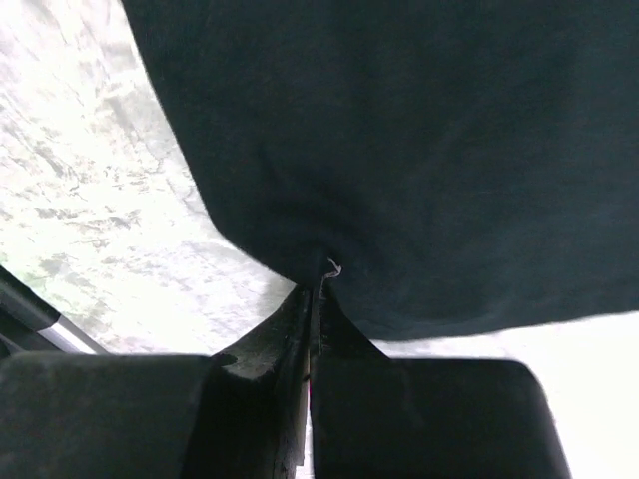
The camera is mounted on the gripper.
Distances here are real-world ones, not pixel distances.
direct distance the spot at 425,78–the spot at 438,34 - 0.01 m.
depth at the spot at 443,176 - 0.13 m.
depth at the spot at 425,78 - 0.11 m.
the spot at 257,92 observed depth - 0.11 m.
